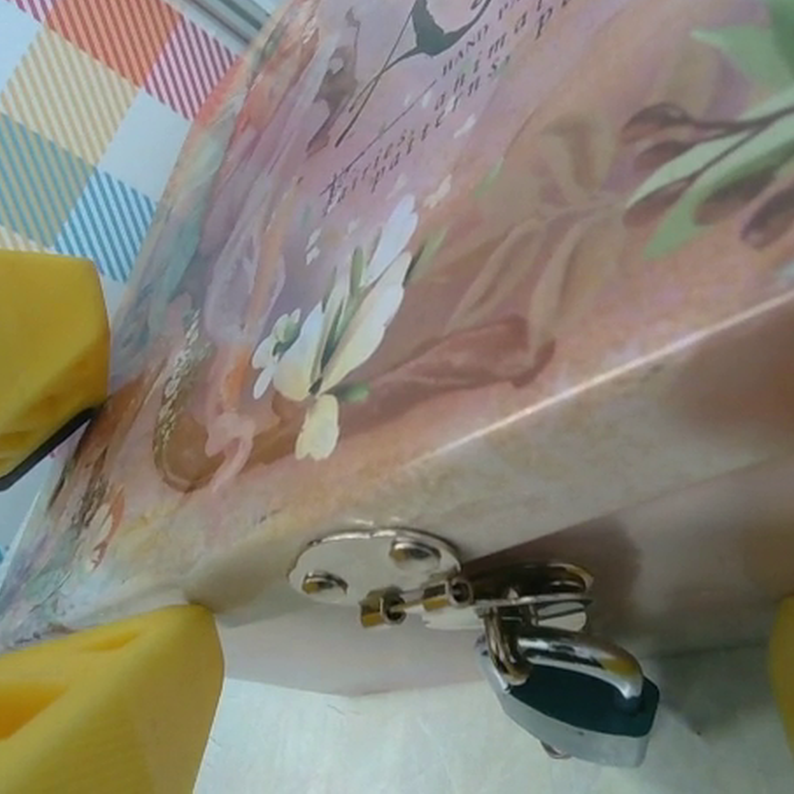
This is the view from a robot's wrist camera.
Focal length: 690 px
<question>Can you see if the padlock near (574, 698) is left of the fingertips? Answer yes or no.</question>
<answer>No</answer>
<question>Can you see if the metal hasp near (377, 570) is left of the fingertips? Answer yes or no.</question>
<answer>Yes</answer>
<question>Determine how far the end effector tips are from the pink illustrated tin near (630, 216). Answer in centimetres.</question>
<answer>6.4cm from the fingertips.</answer>
